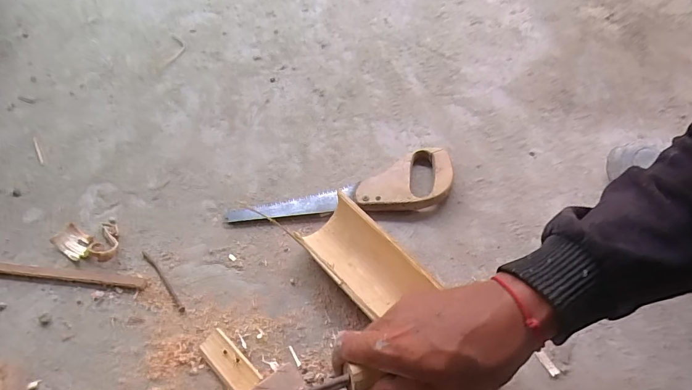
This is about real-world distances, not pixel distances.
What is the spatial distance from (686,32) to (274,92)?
80.8 cm

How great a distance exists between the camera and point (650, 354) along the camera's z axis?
0.406m

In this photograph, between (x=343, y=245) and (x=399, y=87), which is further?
(x=399, y=87)

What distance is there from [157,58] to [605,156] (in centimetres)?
77.8

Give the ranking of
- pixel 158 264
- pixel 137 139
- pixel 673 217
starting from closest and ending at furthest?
pixel 673 217 → pixel 158 264 → pixel 137 139

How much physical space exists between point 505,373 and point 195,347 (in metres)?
0.318

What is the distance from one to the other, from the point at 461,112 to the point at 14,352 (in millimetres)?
664

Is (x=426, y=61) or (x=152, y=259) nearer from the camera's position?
(x=152, y=259)

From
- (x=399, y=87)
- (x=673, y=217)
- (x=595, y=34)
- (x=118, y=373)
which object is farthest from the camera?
(x=595, y=34)

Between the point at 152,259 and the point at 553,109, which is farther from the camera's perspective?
the point at 553,109

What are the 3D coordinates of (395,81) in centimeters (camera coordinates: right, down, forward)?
(8.9, -20.4, 68.2)

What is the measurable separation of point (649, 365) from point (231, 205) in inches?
20.66

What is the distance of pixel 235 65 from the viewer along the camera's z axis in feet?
2.298

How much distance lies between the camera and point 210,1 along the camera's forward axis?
848mm

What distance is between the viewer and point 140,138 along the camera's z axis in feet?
1.969

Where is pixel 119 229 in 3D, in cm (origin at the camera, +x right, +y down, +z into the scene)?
(-29.6, 4.5, 49.6)

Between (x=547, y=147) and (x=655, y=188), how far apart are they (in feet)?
1.089

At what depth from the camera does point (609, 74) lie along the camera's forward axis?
0.681 m

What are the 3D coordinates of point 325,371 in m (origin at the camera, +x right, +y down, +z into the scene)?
(-0.022, 0.187, 0.402)

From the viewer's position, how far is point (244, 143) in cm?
59.4

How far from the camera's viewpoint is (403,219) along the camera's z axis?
0.511 metres

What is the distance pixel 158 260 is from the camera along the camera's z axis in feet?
1.568

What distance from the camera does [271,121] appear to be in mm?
622
